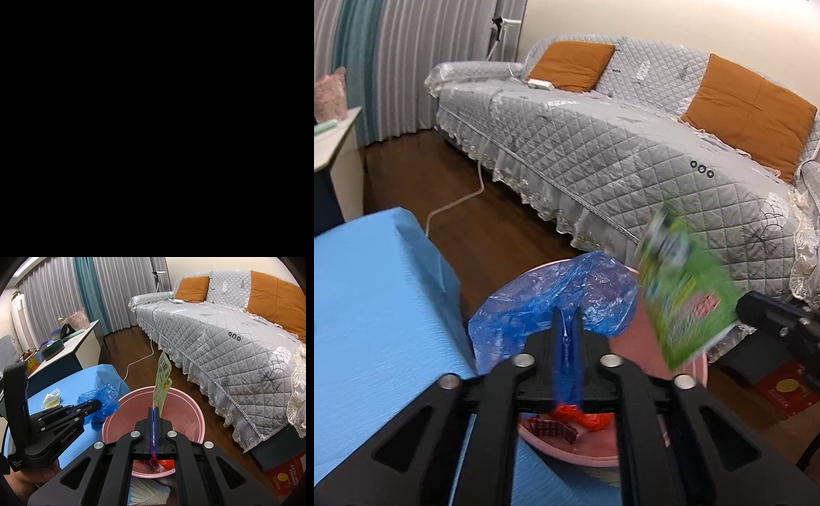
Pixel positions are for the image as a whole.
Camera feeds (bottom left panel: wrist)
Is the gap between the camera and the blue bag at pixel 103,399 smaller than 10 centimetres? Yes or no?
No

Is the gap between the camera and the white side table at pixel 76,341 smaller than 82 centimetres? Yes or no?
Yes

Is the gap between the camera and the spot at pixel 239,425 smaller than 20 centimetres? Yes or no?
No

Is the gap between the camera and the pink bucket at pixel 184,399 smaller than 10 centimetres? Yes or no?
No

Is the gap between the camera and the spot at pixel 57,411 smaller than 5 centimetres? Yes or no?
No

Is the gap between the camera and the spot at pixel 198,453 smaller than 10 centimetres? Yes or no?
Yes

